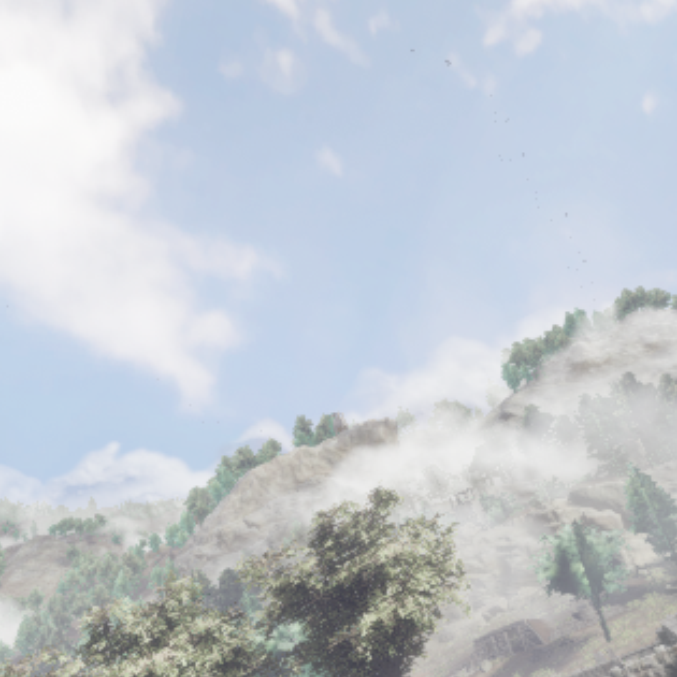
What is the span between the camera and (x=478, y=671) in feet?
183

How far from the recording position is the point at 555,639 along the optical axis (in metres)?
53.1

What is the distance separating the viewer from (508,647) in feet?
182

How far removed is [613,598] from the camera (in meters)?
58.4

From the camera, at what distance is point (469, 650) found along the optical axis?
66.7 m

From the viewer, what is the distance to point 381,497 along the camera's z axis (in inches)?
1180

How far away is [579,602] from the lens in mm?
62523

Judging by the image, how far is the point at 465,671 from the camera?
56.7 meters

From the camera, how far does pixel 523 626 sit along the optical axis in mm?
55566
